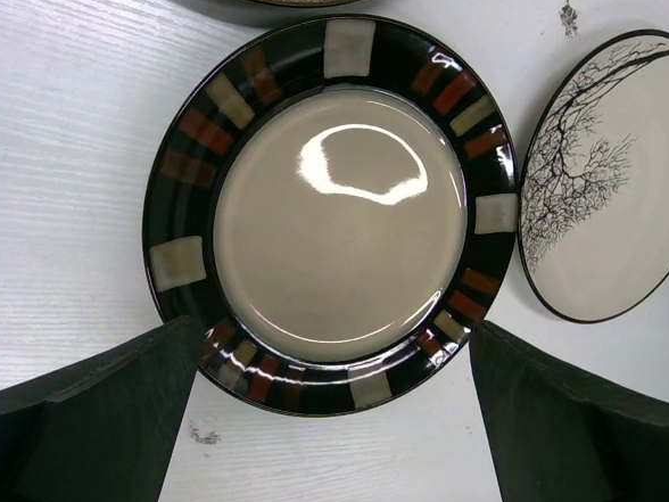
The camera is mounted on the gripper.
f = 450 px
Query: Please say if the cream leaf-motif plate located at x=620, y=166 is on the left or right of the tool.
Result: The cream leaf-motif plate located at x=620, y=166? right.
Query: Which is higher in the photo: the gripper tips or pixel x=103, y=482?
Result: In the photo, the gripper tips appear higher than pixel x=103, y=482.
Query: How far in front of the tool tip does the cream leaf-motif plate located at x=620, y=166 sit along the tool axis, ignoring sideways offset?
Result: Roughly 0.20 meters.
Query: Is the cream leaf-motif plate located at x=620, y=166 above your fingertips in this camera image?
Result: Yes.
